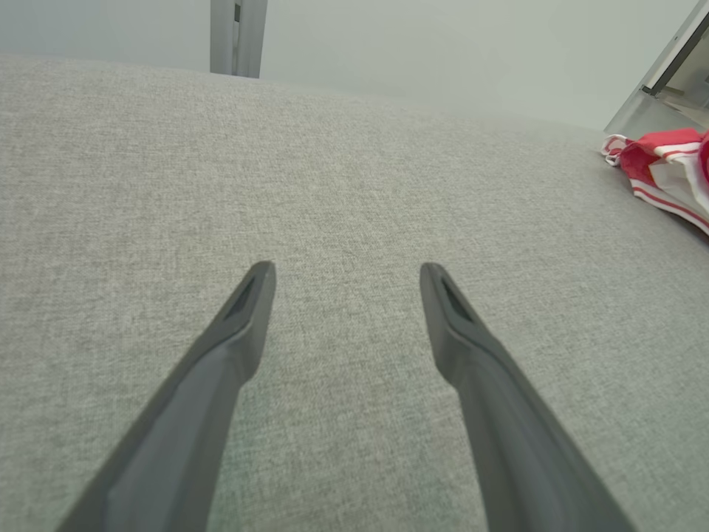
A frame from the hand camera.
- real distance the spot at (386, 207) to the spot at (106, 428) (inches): 5.9
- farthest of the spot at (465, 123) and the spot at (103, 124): spot at (465, 123)
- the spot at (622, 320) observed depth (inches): 7.4
